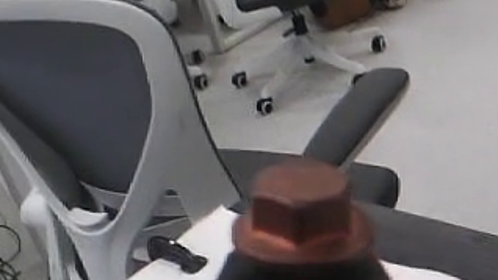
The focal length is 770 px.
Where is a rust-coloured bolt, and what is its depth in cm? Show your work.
Pixel: (304, 219)
Edge pixels: (248, 211), (360, 211)
Size in pixels = 360 - 248 = 112 px
Real size ≈ 1.6 cm
Depth = focal length * real size / size in pixels = 770 * 1.6 / 112 = 11.0 cm
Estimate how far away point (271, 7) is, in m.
2.75
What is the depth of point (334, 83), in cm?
285.9
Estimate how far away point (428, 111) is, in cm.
248.3
